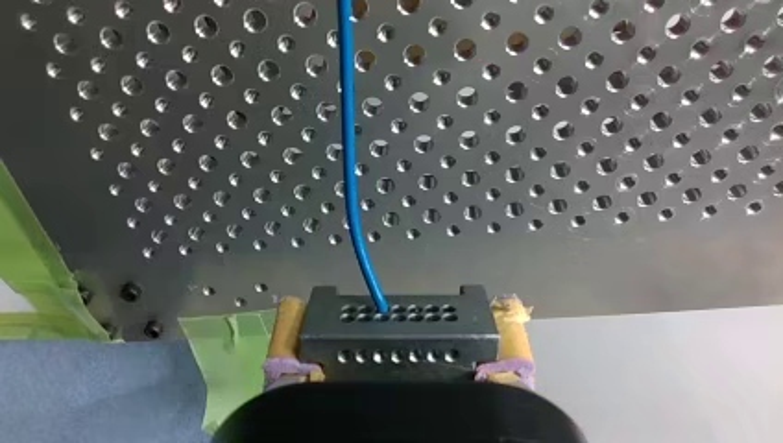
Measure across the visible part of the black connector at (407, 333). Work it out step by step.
True size ≈ 3.6 cm
Edges: (301, 333), (495, 333)
Apparent size = 495 - 301 = 194 px
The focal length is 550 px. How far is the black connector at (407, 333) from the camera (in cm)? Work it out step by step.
Depth = focal length · true size / apparent size = 550 · 3.6 / 194 = 10.2 cm
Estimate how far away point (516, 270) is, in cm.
29.1
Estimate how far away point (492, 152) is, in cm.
25.2
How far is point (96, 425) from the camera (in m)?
0.405
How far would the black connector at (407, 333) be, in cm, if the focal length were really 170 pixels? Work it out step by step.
Depth = focal length · true size / apparent size = 170 · 3.6 / 194 = 3.2 cm
